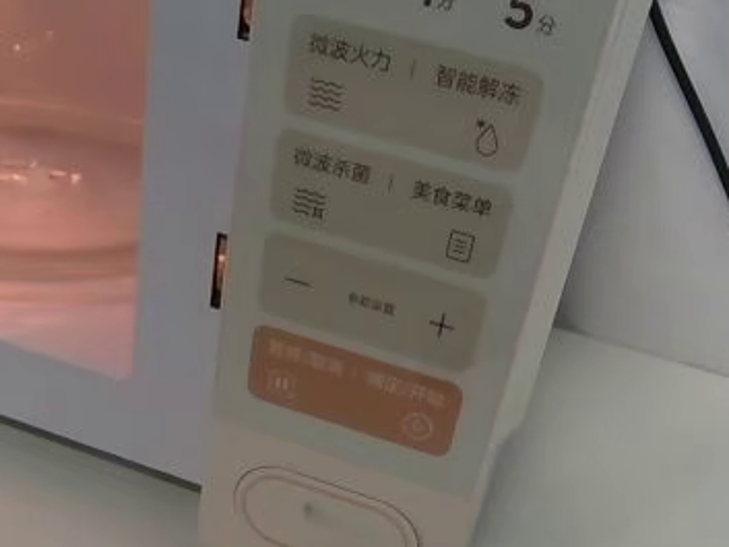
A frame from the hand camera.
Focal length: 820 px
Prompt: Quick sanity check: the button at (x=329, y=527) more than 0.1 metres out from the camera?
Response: yes

